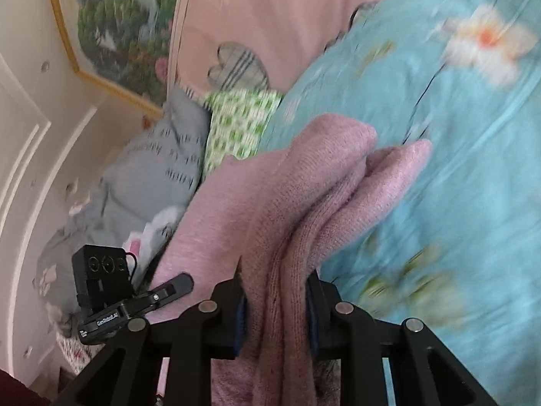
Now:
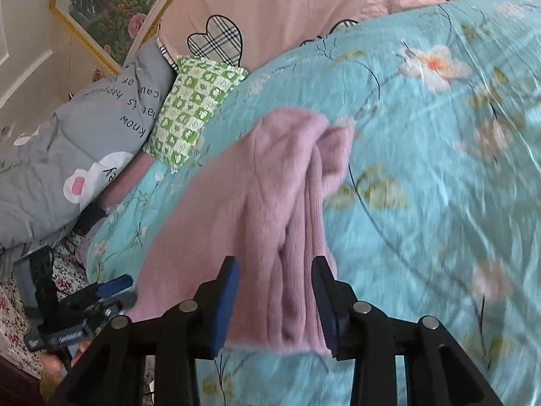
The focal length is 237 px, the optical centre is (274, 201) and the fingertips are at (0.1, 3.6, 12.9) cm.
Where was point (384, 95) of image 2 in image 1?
[433, 107]
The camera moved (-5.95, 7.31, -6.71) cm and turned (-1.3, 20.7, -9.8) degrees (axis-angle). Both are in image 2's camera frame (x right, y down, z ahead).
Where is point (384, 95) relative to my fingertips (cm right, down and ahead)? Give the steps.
Match in image 1: (433, 107)
Lens distortion: too large to triangulate
Estimated depth ≈ 26.5 cm
Right of the camera ≈ 14.5 cm
Down from the camera ≈ -13.9 cm
From the fingertips = (right, down, depth) - fingertips = (14.5, -13.9, 26.5) - (0.1, 3.6, 12.9) = (14.4, -17.5, 13.6) cm
Between the fingers? no
